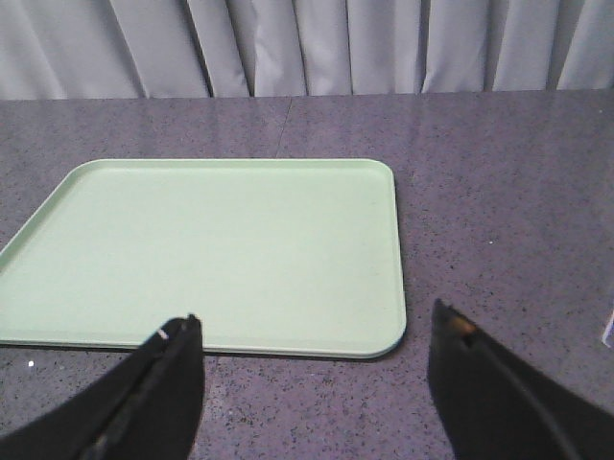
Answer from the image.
### Which way should I jog the tool to line it up with the light-green tray at pixel 222,249, left or right?
left

### How far does the camera sit from the light-green tray at pixel 222,249? Report lengths in cm.
44.6

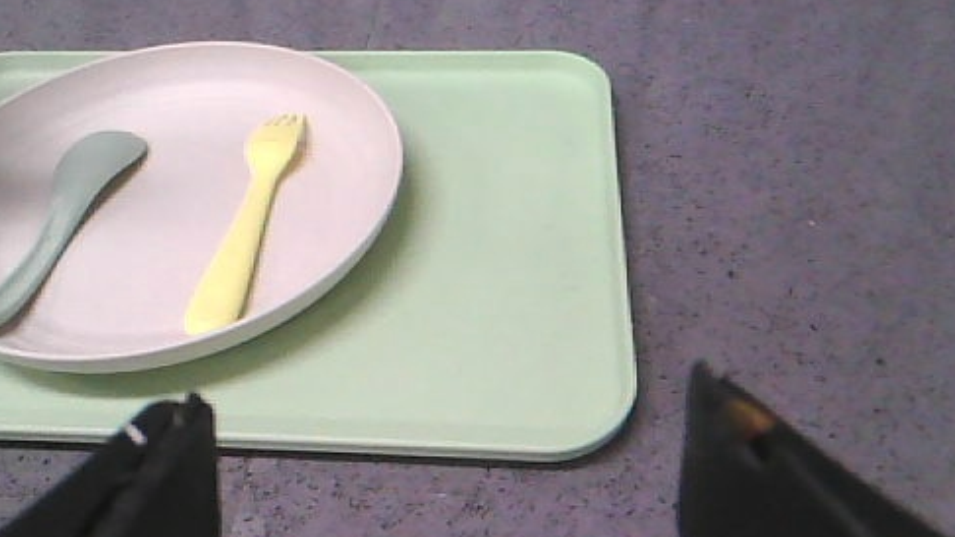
### Which way should I jog the tool to line it up with the yellow fork at pixel 248,229, left or right?
left

### How far does the camera sit from the pale grey-green spoon at pixel 46,229? Report lengths in cm.
44.5

